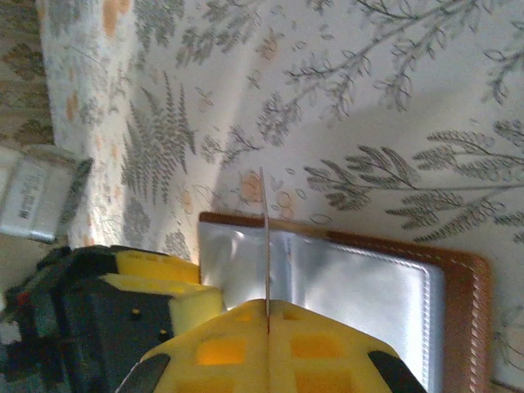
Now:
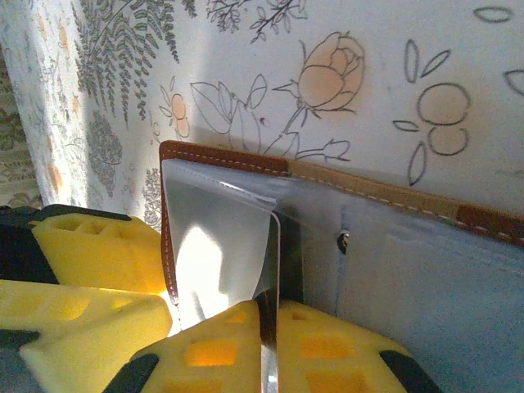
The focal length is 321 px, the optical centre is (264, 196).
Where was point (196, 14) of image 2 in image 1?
[195, 153]
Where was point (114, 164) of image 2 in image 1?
[143, 233]
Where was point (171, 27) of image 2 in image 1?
[183, 157]
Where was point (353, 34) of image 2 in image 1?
[255, 172]
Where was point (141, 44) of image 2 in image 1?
[166, 162]
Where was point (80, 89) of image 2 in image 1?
[122, 183]
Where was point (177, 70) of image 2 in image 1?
[186, 178]
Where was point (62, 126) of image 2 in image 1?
[103, 207]
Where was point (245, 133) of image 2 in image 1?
[219, 211]
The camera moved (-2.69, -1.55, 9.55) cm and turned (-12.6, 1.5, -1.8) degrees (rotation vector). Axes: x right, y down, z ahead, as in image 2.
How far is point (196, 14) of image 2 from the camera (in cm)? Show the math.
In image 1: (195, 153)
Lens distortion: small
Without the rotation = (195, 153) rotated by (12.6, -1.5, 1.8) degrees = (185, 75)
Shift in y = 75 − 14 = 61 px
Pixels from centre = 75 − 196 = -121 px
Depth = (focal length × move down − pixels from centre × move ahead) / shift = (321 × (-1.55) − (-121) × 9.55) / 61 = (-497.55 − (-1155.55)) / 61 = 658 / 61 = 10.8 cm
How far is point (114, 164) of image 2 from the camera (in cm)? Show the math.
In image 1: (143, 233)
Lens distortion: small
Without the rotation = (143, 233) rotated by (12.6, -1.5, 1.8) degrees = (133, 158)
Shift in x = 133 − 114 = 19 px
Pixels from centre = 133 − 264 = -131 px
Depth = (focal length × move right − pixels from centre × move ahead) / shift = (321 × (-2.69) − (-131) × 9.55) / 19 = (-863.49 − (-1251.05)) / 19 = 387.56 / 19 = 20.4 cm
